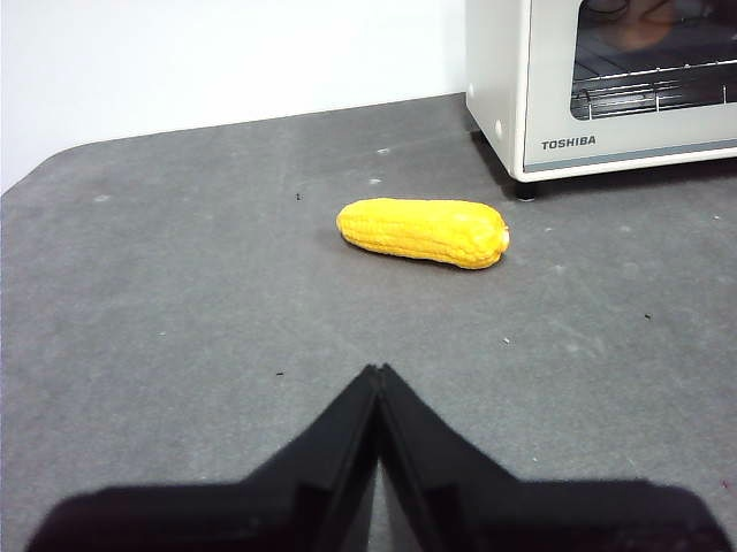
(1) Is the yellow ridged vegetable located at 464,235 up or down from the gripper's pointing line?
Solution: down
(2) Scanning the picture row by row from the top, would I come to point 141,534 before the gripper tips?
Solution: no
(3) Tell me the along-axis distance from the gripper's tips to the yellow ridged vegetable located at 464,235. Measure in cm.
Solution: about 23.2cm
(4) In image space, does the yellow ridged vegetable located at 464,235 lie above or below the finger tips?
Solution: above
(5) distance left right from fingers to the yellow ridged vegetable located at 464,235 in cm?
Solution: right: 5.8cm
